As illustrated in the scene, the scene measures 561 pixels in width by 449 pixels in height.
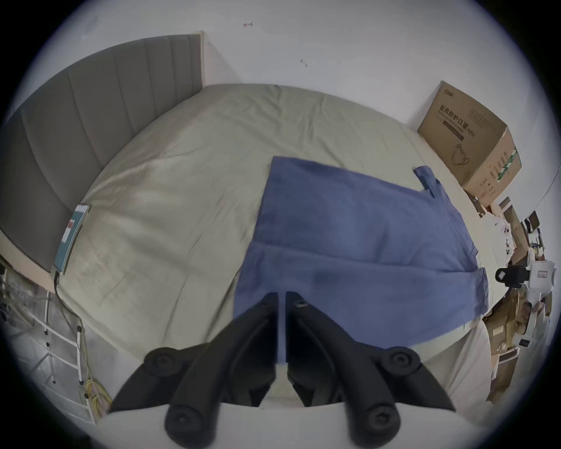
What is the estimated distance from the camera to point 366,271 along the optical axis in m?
0.215

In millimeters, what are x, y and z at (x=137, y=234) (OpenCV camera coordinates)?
(-224, 14, 197)

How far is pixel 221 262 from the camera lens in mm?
196

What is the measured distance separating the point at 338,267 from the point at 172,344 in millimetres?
232

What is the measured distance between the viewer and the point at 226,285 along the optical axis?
182 millimetres

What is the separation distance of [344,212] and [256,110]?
0.452 meters

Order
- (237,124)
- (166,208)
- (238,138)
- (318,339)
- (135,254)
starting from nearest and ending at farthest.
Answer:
(318,339) < (135,254) < (166,208) < (238,138) < (237,124)

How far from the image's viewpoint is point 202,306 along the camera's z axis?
0.164m

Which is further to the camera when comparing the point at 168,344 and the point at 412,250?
the point at 412,250

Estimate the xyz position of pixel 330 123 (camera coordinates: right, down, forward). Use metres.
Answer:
(0.166, -0.339, 0.472)

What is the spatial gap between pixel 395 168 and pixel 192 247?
0.526 m

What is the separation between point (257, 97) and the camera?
55.2 cm

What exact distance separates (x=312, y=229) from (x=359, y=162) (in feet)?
0.819

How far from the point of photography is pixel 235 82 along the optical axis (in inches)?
28.92

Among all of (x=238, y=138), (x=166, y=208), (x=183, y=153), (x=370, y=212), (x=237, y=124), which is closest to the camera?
(x=166, y=208)

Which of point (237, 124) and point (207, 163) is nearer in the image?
point (207, 163)

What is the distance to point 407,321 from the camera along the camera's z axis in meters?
0.179

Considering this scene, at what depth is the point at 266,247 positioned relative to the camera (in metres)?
0.214

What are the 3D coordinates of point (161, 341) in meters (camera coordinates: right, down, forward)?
(-0.140, 0.136, 0.129)

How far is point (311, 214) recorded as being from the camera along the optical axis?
25.2 centimetres

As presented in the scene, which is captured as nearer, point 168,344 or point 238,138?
point 168,344

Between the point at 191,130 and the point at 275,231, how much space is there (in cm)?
38.3

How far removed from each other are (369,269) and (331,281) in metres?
0.068
